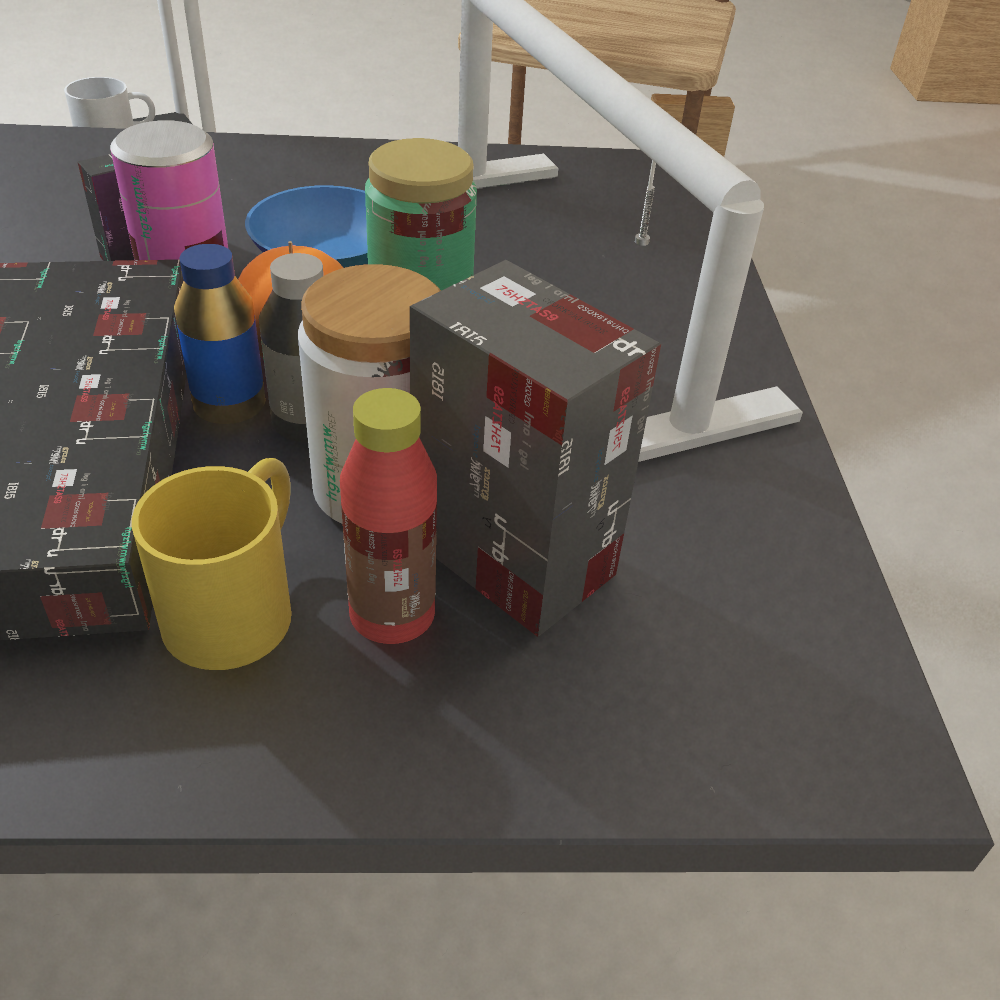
farther from camera (pixel (162, 468) vs pixel (519, 326)):
Pixel (162, 468)
farther of the bottle located at (218, 337) and pixel (720, 921):
Pixel (720, 921)
the can located at (168, 188) distance from viewpoint:
665 mm
the jar located at (422, 209) z-depth:
654 mm
